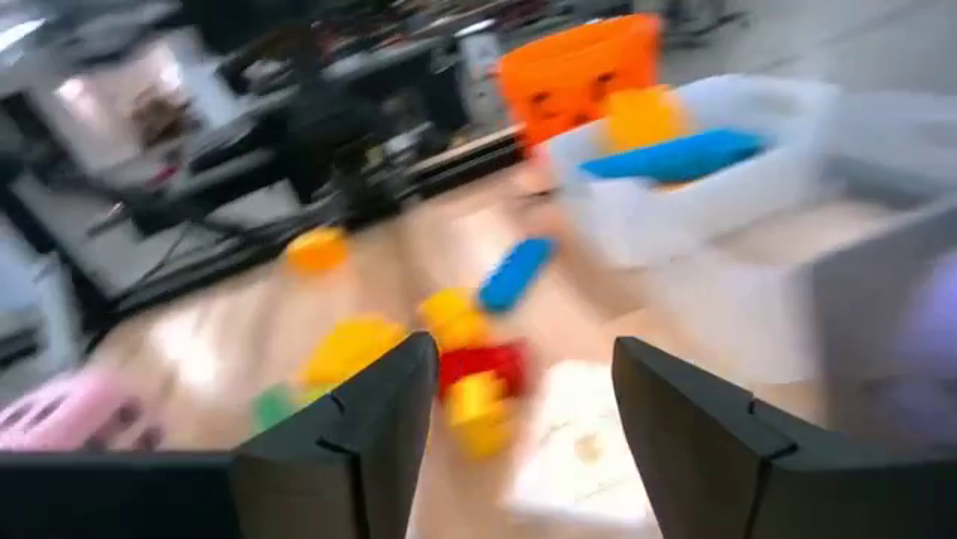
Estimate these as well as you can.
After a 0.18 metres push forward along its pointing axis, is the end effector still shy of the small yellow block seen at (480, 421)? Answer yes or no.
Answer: No.
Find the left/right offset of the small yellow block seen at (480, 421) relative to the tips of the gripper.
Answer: Left: 0.010 metres.
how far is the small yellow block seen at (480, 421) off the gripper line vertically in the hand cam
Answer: Down: 0.112 metres.
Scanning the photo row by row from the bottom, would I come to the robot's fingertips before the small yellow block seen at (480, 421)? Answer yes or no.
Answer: No.
